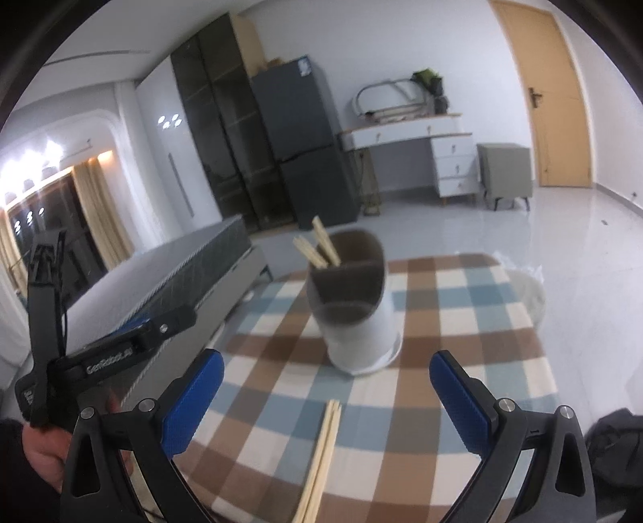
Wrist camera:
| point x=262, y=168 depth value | 1.908 m |
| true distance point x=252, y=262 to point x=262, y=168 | 1.098 m |
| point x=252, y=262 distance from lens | 1.245 m |
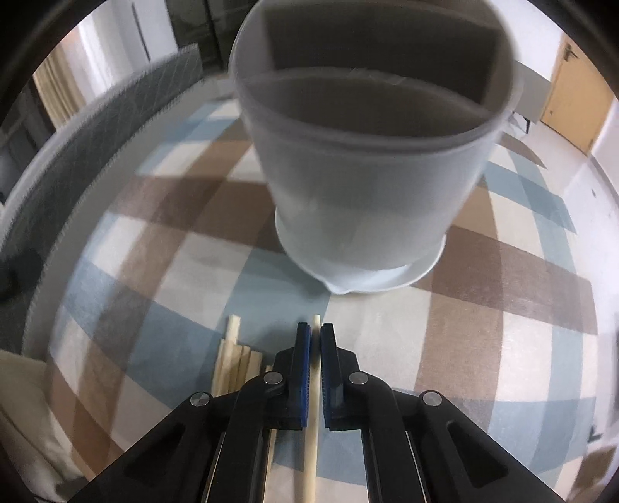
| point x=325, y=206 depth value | 0.081 m |
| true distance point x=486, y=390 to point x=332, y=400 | 0.117 m |
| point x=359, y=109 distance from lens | 0.062 m |
